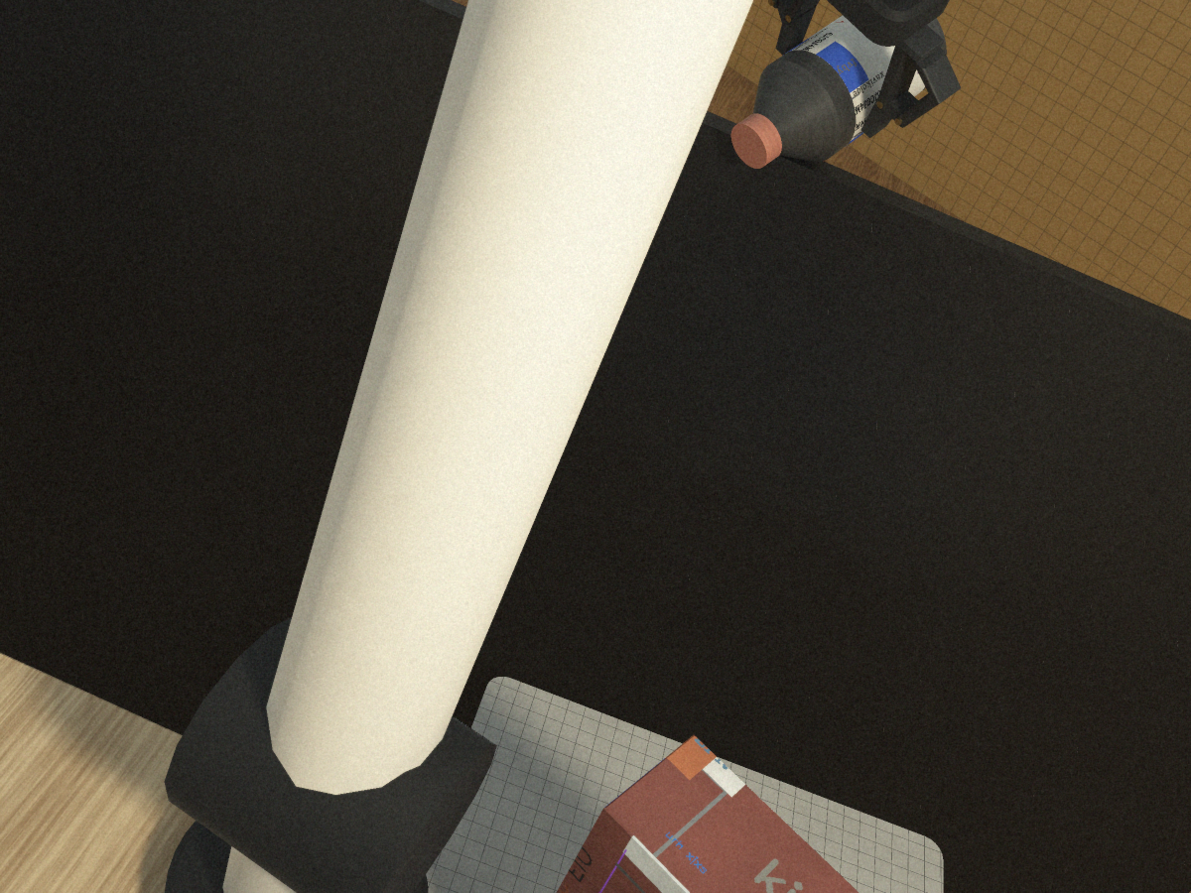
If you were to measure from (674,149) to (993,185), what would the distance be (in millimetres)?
3060

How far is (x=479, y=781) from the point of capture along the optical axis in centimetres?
60.9

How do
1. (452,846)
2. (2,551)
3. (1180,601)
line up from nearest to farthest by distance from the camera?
(452,846)
(1180,601)
(2,551)

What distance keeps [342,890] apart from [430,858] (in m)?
0.072

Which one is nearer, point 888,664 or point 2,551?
point 888,664

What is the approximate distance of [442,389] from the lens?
1.345 ft

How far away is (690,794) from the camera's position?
54.2cm

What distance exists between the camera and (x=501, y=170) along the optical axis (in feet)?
1.196

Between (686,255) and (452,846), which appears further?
(686,255)

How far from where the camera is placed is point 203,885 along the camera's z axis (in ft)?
2.081

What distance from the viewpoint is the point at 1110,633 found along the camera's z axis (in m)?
0.914

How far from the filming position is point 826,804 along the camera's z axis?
0.840m

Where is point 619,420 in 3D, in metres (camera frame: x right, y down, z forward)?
(0.018, -0.020, 0.927)

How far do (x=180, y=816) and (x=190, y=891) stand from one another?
0.073 metres

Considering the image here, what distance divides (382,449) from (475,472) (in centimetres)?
3.4

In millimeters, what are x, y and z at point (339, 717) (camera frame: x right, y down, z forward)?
(-104, 110, 505)

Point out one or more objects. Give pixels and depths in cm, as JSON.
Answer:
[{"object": "bottle", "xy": [817, 96], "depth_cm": 73.6}]

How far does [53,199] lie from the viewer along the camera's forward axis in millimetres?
959
